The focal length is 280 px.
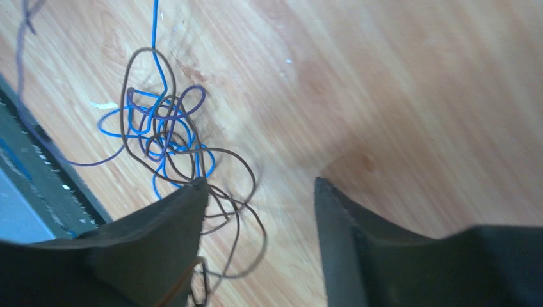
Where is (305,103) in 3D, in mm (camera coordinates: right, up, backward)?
(19, 24, -138)

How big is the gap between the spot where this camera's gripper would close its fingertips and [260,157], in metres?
0.021

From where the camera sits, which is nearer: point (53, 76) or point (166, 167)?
point (166, 167)

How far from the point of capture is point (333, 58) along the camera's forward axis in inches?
4.87

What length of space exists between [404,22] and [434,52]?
0.054 ft

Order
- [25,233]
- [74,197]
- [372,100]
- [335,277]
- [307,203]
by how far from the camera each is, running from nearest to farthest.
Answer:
[335,277]
[372,100]
[307,203]
[74,197]
[25,233]

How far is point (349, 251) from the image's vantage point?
8.0 cm

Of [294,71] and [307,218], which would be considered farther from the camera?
[307,218]

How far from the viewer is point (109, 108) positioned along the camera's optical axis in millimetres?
215

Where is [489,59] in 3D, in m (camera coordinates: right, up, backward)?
(0.080, 0.034, -0.099)

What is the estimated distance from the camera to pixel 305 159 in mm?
151

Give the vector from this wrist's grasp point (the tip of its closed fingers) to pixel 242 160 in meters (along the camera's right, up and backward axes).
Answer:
(-0.010, 0.013, -0.021)

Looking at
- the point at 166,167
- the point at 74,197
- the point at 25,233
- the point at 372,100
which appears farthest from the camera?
the point at 25,233

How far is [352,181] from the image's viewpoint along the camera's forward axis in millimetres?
143

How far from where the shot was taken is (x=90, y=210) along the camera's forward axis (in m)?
0.307

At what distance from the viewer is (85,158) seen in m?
0.263

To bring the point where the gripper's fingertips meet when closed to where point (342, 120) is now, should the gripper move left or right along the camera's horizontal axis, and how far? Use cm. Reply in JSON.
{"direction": "right", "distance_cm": 4.2}

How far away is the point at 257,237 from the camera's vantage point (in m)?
0.193

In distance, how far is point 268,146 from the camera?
0.159m

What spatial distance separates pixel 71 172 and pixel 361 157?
11.85 inches

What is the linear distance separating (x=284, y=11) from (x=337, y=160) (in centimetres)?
7.6

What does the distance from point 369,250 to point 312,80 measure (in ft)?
0.293

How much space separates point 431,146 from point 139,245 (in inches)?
4.67

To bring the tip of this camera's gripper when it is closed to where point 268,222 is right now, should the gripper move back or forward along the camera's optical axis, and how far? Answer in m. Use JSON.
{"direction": "forward", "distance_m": 0.033}

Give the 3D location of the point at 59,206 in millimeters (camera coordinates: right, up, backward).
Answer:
(-251, -65, -327)

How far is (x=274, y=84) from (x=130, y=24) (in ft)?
0.341
